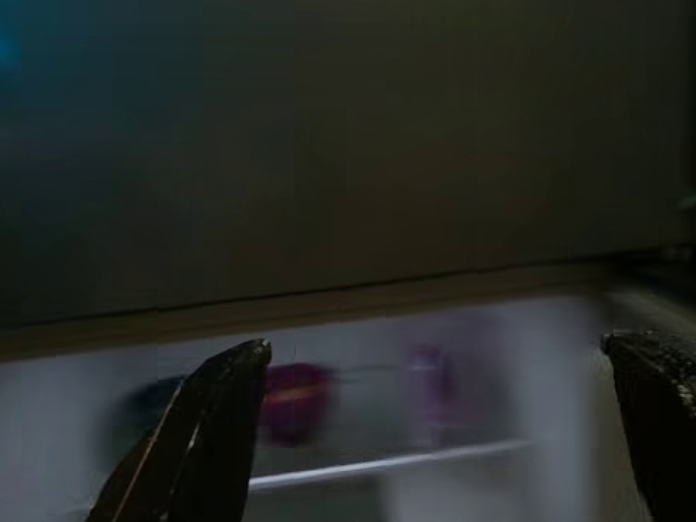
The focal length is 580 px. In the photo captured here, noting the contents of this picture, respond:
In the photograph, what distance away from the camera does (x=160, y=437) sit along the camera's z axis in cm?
7.9

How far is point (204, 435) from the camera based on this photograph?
3.14 inches

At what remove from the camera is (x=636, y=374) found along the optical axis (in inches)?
3.54

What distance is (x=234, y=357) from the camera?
3.89 inches

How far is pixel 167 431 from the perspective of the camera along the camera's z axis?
3.14 inches

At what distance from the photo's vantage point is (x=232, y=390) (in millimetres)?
91

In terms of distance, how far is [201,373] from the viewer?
9.4cm

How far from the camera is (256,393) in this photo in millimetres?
103

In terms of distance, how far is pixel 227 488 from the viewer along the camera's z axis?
0.288ft

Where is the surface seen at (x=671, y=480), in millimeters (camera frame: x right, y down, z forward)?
(45, 31, 78)
